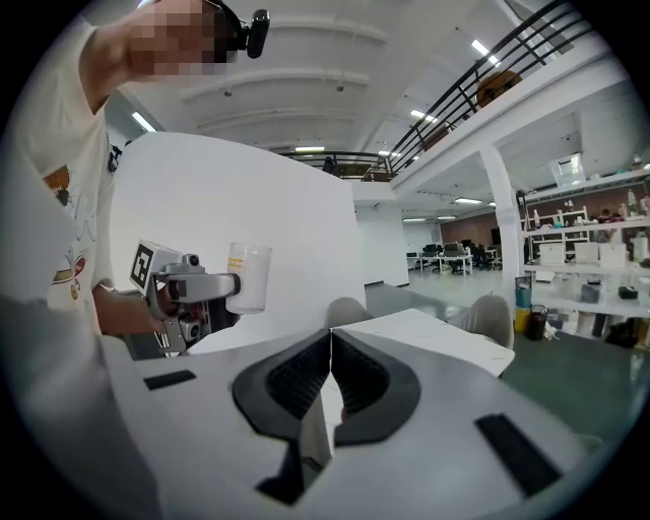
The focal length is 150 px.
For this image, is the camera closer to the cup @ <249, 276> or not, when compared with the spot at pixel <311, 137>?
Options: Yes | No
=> Yes
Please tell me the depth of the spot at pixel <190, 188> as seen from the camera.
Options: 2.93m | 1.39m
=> 1.39m
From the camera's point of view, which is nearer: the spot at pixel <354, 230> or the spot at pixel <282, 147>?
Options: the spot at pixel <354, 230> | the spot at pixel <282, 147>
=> the spot at pixel <354, 230>
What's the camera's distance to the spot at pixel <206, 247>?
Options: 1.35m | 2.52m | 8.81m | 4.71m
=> 1.35m
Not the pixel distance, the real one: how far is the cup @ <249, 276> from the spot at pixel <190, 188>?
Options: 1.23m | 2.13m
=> 2.13m
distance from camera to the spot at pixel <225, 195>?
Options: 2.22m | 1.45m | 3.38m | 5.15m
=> 1.45m
